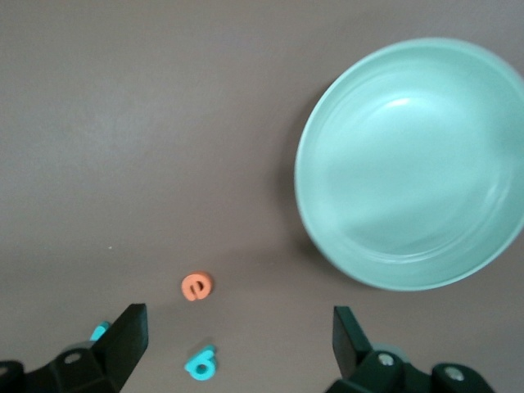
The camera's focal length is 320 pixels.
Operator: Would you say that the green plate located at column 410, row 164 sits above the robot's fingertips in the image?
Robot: yes
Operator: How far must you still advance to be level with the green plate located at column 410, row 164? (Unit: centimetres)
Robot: ~11.4 centimetres
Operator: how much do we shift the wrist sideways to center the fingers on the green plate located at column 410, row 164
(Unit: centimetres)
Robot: 13.7 centimetres to the right
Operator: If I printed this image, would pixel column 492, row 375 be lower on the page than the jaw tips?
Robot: yes
